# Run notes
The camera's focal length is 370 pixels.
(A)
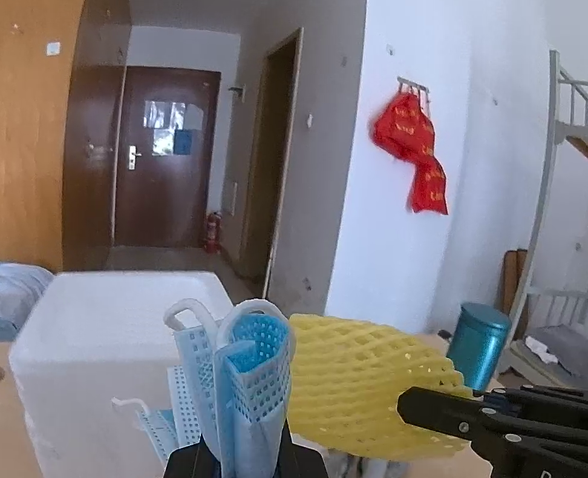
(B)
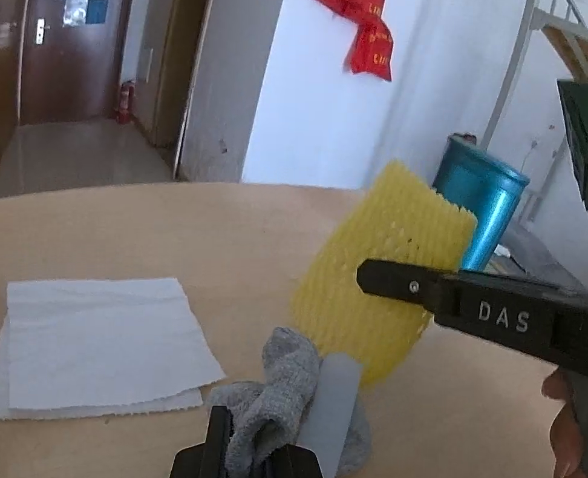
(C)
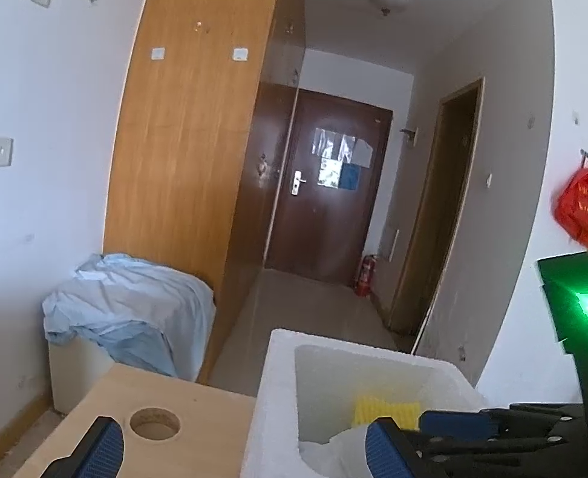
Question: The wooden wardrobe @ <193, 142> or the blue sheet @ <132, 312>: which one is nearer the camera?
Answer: the blue sheet

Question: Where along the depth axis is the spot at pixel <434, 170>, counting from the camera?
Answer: 279.8 cm

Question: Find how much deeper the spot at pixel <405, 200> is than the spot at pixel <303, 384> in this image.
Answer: 317.9 cm

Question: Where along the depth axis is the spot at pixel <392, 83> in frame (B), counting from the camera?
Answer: 175.8 cm

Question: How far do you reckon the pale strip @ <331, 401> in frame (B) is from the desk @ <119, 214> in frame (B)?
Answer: 26.3 cm

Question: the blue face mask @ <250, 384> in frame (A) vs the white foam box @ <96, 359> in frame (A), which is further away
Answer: the white foam box

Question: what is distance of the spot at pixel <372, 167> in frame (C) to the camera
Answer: 397.2 cm

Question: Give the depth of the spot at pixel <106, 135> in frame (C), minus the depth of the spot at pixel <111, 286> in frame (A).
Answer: 107.8 cm

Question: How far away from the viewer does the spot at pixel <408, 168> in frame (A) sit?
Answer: 184.1 cm

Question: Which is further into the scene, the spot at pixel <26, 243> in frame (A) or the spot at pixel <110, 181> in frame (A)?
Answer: the spot at pixel <110, 181> in frame (A)

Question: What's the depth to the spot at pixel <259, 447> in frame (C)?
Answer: 17.0 cm

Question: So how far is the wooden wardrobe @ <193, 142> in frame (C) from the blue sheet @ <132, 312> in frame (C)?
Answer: 75.2 cm

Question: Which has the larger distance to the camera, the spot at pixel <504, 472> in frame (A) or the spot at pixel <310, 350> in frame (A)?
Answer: the spot at pixel <310, 350> in frame (A)

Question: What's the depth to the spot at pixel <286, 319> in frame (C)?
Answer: 277.8 cm

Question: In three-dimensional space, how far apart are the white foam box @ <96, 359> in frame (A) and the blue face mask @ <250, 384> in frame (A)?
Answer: 17.5 cm

